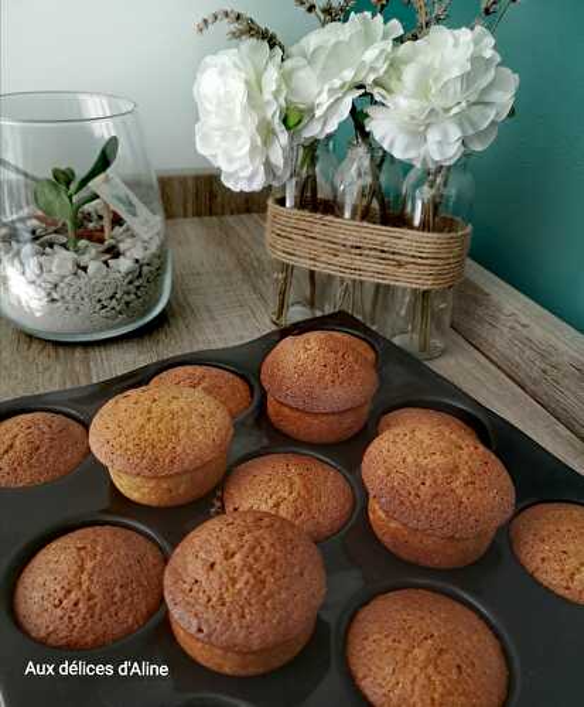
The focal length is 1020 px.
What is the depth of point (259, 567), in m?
0.491
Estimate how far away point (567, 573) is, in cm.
53.3
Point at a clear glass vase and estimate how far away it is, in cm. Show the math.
Location: (427, 215)
Edge pixels: (413, 354), (444, 167)
Apparent size = √((444 - 413)² + (354 - 167)²) = 190 px
Actual size ≈ 13.2 cm
Distance = focal length × actual size / apparent size = 1020 × 13.2 / 190 = 70.9 cm
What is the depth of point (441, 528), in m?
0.528
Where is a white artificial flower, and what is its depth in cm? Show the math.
Location: (243, 116)
Edge pixels: (238, 47), (250, 190)
Apparent size = √((250 - 238)² + (190 - 47)²) = 144 px
Actual size ≈ 8.8 cm
Distance = focal length × actual size / apparent size = 1020 × 8.8 / 144 = 62.3 cm
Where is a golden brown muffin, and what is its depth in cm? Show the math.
Location: (245, 593)
Edge pixels: (204, 665), (284, 519)
Apparent size = √((284 - 204)² + (665 - 519)²) = 166 px
Actual size ≈ 8.0 cm
Distance = focal length × actual size / apparent size = 1020 × 8.0 / 166 = 49.2 cm
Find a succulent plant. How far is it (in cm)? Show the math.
Location: (72, 191)
Edge pixels: (51, 218), (115, 136)
Apparent size = √((115 - 51)² + (218 - 136)²) = 104 px
Actual size ≈ 6.9 cm
Distance = focal length × actual size / apparent size = 1020 × 6.9 / 104 = 67.7 cm
